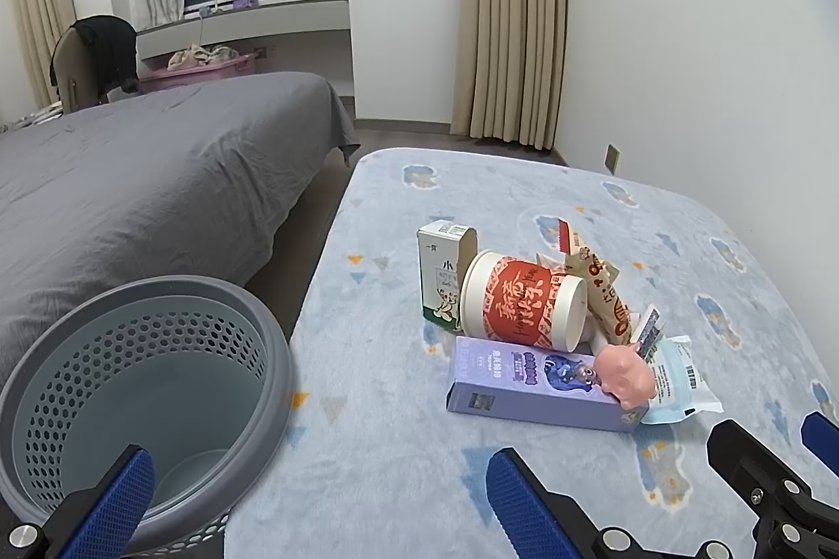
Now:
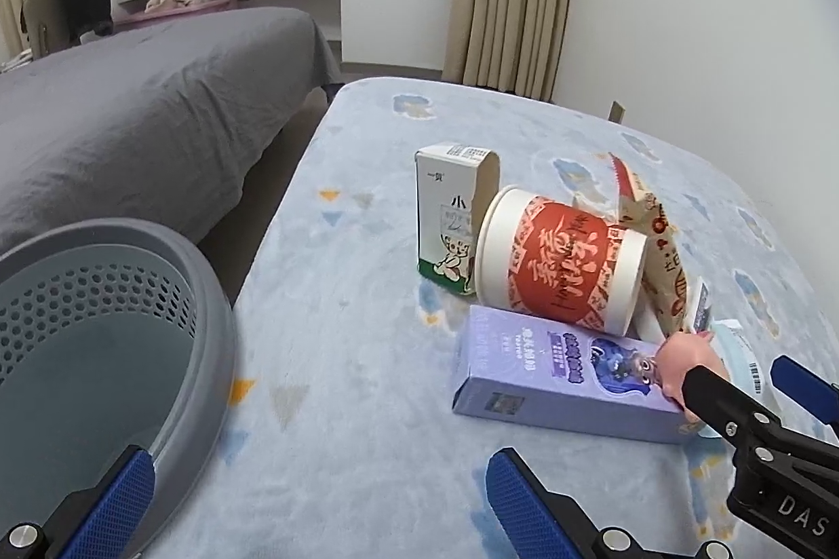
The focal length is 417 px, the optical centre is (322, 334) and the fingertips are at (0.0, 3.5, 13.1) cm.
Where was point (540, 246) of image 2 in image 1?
[503, 293]
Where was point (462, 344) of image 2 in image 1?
[452, 364]
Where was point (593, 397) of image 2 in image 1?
[544, 393]
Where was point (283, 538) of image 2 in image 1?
[333, 494]
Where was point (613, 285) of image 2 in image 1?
[554, 316]
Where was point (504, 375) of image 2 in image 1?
[478, 380]
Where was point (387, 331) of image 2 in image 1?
[401, 359]
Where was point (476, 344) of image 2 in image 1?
[460, 362]
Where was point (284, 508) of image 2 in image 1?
[334, 474]
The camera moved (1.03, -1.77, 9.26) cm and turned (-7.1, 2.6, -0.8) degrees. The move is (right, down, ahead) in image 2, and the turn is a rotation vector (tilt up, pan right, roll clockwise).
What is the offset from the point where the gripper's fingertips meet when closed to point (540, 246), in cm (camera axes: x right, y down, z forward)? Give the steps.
Same point in image 1: (503, 293)
Lens distortion: too large to triangulate
Depth ≈ 17.5 cm
Right of the camera ≈ 10.3 cm
Down from the camera ≈ -4.1 cm
From the fingertips = (right, down, depth) − fingertips = (10.3, -4.1, 17.5) − (0.0, 3.5, 13.1) = (10.3, -7.6, 4.4) cm
Between the fingers? no
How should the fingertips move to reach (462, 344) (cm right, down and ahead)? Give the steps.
Same point in image 1: (452, 364)
Lens distortion: small
Without the rotation = (452, 364) rotated by (7.1, -2.6, 0.8) degrees = (431, 314)
Disparity in x = 431 − 462 = -31 px
Pixels from centre = 431 − 322 = 109 px
Depth = (focal length × move right − pixels from centre × move ahead) / disparity = (417 × 1.03 − 109 × 9.26) / (-31) = (429.51 − 1009.34) / (-31) = -579.83 / (-31) = 18.7 cm
Right of the camera ≈ 6.6 cm
Down from the camera ≈ 0.5 cm
From the fingertips = (right, down, depth) − fingertips = (6.6, 0.5, 18.7) − (0.0, 3.5, 13.1) = (6.6, -3.0, 5.6) cm
Between the fingers? no
